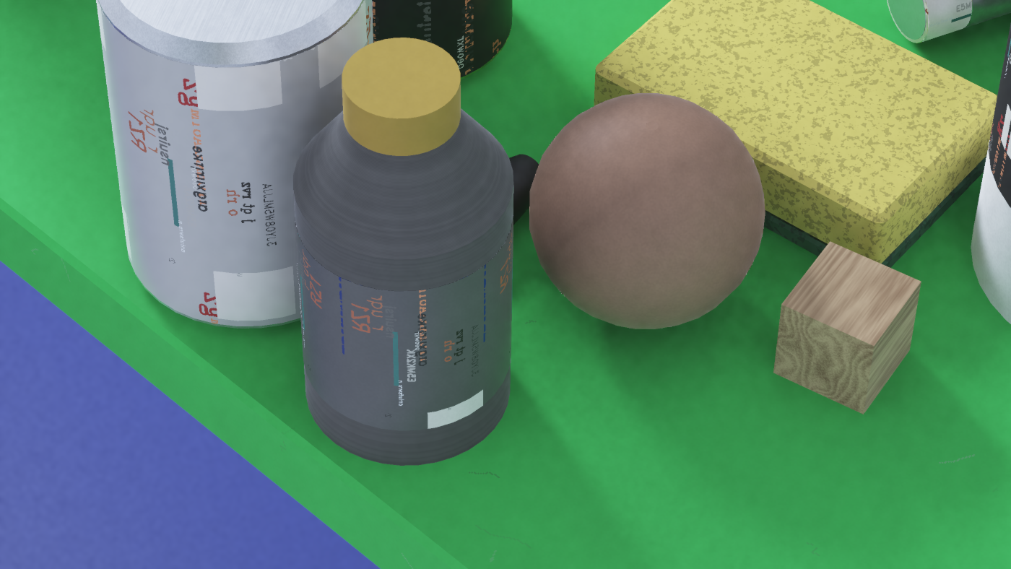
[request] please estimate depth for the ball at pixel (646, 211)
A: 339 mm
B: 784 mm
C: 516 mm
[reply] B
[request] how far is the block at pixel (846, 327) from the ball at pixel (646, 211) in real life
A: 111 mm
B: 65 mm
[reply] B
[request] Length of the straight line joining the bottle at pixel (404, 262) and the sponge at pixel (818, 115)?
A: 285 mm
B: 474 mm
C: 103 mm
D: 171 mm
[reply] D
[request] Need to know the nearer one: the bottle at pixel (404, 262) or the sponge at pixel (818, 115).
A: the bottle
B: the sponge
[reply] A
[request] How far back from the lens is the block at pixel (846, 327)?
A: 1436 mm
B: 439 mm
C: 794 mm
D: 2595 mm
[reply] C
